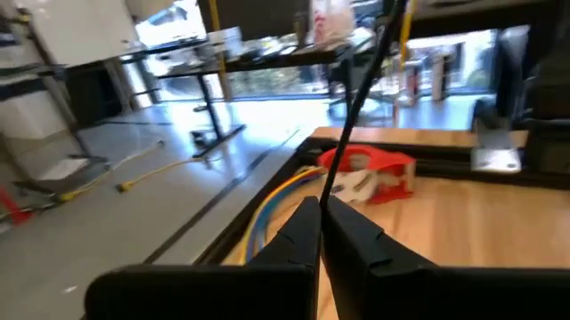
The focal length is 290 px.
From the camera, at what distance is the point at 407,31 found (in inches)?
28.27

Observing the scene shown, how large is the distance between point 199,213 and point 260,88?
217.2cm

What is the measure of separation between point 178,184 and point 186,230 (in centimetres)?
64.2

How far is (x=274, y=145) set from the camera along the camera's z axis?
2.64 meters

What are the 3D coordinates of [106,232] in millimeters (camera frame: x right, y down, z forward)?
(-1183, 455, 1862)

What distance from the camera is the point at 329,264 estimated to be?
0.09 meters

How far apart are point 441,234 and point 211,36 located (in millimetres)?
2517

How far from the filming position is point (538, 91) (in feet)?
1.10

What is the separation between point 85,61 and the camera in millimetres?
3334

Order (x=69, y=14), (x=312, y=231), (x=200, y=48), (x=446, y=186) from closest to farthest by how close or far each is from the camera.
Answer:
(x=312, y=231)
(x=446, y=186)
(x=200, y=48)
(x=69, y=14)

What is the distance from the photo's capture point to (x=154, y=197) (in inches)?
84.72

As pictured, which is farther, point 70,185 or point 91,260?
point 70,185

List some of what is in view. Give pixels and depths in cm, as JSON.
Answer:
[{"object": "red block", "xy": [388, 160], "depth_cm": 39.7}]

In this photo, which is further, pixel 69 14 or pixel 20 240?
pixel 69 14

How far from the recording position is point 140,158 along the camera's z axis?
2.89 meters

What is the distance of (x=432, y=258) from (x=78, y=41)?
416.5 centimetres

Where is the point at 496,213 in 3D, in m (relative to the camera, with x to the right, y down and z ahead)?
(0.258, 0.063, 0.352)

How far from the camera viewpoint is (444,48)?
2.77 metres
